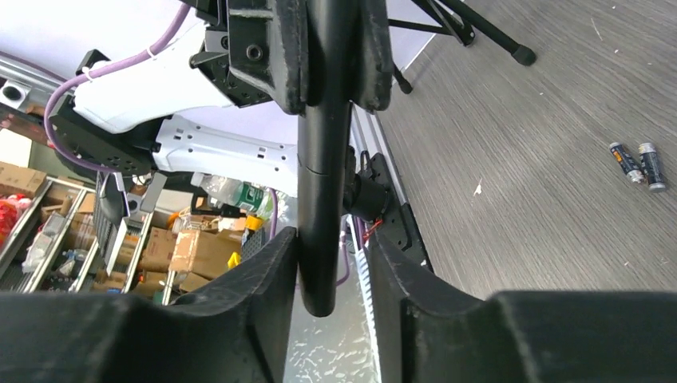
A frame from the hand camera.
Q1. is the batteries at (652, 167) behind the table at (559, 88) depth-wise
Yes or no?
A1. no

Q2. For this image, is the camera closer to pixel (107, 134) or not, when compared with pixel (178, 63)? Yes or no?
A2. no

Q3. How far is pixel (36, 196) from me, looking through this camera? A rough figure will do.
A3. 3342 millimetres

Q4. Give an estimate of the distance between the batteries at (652, 167) and pixel (107, 134). A rough figure will do.
A4. 524 millimetres

Q5. pixel (266, 155) or pixel (63, 219) nearer to camera
A5. pixel (266, 155)

